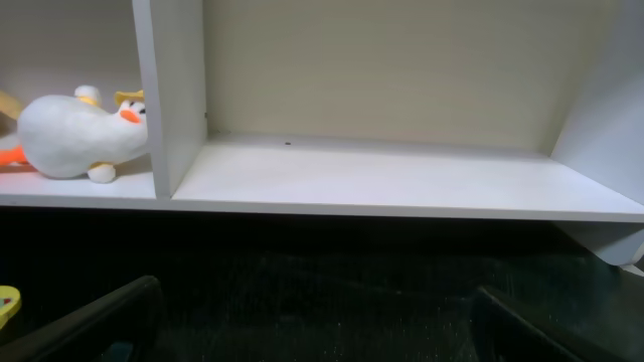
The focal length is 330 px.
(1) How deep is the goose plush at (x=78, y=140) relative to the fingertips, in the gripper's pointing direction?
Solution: about 19.4 cm
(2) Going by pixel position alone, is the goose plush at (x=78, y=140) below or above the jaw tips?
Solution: above
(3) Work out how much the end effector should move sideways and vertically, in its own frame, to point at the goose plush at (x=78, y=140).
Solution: left 21.6 cm, down 2.8 cm
